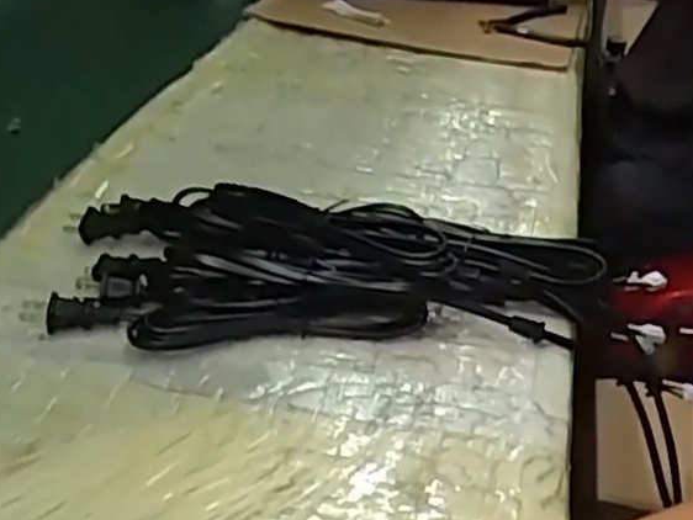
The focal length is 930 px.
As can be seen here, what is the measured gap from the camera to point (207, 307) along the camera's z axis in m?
0.607

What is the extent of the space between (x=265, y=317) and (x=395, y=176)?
26.2cm

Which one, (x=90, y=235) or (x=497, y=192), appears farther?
(x=497, y=192)

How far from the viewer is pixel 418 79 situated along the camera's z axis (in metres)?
1.047

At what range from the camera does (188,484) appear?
1.551 ft

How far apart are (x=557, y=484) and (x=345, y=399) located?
0.441ft

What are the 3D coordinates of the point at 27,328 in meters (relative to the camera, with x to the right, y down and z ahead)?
(-0.199, 0.043, 0.596)

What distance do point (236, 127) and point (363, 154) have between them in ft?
0.432

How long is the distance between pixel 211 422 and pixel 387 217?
196 mm

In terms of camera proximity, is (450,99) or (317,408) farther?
(450,99)

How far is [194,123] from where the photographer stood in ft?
2.924

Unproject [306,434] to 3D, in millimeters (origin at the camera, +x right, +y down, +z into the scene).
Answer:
(-22, 98, 520)

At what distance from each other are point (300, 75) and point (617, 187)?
56.3cm

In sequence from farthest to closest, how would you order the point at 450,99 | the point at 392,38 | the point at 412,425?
the point at 392,38
the point at 450,99
the point at 412,425

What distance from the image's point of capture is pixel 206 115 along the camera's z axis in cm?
91.6

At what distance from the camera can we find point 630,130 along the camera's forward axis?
1.358 m

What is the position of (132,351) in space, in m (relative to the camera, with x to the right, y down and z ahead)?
(-0.131, 0.057, 0.580)

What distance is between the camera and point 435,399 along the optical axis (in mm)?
556

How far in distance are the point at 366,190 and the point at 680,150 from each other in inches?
28.68

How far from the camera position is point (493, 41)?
1.154 meters

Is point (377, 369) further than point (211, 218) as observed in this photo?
No

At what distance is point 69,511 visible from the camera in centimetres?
45.9

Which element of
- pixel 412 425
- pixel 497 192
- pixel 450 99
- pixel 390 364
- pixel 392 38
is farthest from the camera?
pixel 392 38
